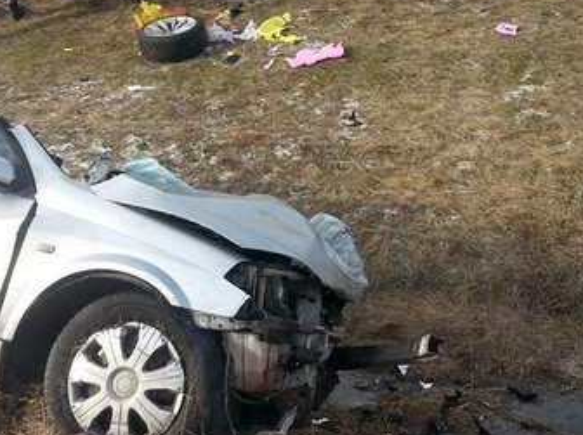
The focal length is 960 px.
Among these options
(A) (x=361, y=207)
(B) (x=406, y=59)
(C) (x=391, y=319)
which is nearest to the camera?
(C) (x=391, y=319)

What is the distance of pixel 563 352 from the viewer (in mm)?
5709

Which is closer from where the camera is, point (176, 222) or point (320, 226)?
point (176, 222)

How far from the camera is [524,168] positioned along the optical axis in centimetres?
729

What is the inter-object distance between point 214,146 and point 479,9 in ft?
12.4

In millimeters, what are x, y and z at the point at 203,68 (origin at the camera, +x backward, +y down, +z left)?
(-9929, -1545, 906)

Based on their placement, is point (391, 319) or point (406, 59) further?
point (406, 59)

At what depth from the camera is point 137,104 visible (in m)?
9.32

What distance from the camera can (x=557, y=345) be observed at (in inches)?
227

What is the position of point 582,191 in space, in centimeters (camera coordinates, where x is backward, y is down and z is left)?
(-693, -19, -212)

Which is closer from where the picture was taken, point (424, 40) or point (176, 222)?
point (176, 222)

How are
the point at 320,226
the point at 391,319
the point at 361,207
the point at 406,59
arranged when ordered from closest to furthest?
the point at 320,226 < the point at 391,319 < the point at 361,207 < the point at 406,59

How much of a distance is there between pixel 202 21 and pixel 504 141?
413 centimetres

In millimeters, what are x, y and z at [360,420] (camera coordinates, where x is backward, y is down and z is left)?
(-4703, 968, -332)

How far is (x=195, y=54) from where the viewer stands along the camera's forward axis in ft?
33.4

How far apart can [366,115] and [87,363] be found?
201 inches

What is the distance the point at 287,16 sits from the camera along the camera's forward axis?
10754mm

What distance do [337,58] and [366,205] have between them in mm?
2876

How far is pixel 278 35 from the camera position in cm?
1035

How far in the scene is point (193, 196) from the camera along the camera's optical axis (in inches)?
171

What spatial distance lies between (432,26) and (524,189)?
3.53m

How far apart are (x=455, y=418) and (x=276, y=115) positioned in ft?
14.5

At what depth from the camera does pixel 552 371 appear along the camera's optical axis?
556cm
